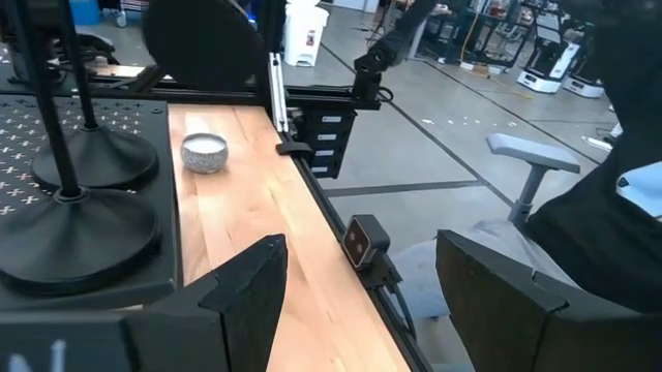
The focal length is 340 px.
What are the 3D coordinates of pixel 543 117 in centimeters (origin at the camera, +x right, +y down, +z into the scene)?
(282.0, -96.5, 446.6)

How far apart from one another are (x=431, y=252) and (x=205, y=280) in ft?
2.590

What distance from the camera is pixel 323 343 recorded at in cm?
30.1

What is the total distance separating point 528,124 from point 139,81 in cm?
444.7

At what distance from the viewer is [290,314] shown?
319 millimetres

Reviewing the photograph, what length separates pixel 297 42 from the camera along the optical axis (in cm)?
352.4

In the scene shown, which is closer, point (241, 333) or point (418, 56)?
point (241, 333)

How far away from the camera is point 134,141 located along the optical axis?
232 mm

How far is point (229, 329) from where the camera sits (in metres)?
0.060

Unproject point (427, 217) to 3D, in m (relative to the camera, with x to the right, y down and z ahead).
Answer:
(0.573, 0.175, 2.046)

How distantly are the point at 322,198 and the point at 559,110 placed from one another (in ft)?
18.905

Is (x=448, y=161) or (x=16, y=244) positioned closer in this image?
(x=16, y=244)

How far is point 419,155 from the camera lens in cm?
270.4

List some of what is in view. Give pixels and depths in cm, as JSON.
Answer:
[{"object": "perforated box", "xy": [25, 123], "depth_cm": 24.3}, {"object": "table", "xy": [259, 207], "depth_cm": 43.4}, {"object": "white candle", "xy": [203, 148], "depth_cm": 45.9}]

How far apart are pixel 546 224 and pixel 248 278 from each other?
885 millimetres

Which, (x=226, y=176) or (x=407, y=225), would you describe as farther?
(x=407, y=225)

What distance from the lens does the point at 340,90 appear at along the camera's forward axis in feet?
2.637

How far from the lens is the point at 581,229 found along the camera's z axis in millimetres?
699
